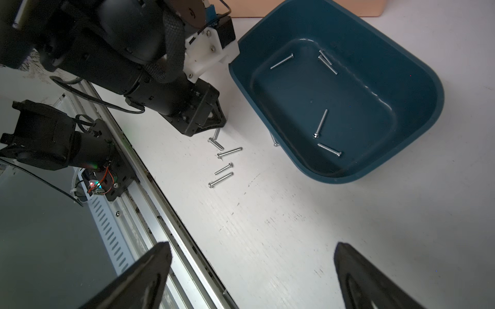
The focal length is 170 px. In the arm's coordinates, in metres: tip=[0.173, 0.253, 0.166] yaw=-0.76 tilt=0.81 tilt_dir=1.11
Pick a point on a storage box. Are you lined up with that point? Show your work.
Storage box: pixel (417, 88)
Spot straight below the gripper: (283, 227)
Gap right in the image ≈ 0.161 m
Gap up in the image ≈ 0.142 m
Image right, in the arm's axes = (cos(yaw), sin(yaw)) = (cos(-0.76), sin(-0.76)) = (0.725, -0.689)
Image up, in the arm's axes = (-sin(yaw), cos(yaw)) = (0.689, 0.725)
Move = gap right × image right + gap up × image up = 0.161 × (0.725, -0.689) + 0.142 × (0.689, 0.725) = (0.215, -0.008) m
Target = tip + move = (0.173, 0.253) + (0.215, -0.008) = (0.388, 0.245) m
Distance to move = √(0.215² + (-0.008)²) = 0.215 m
Lined up (within 0.02 m)? 0.215 ≥ 0.02, so no
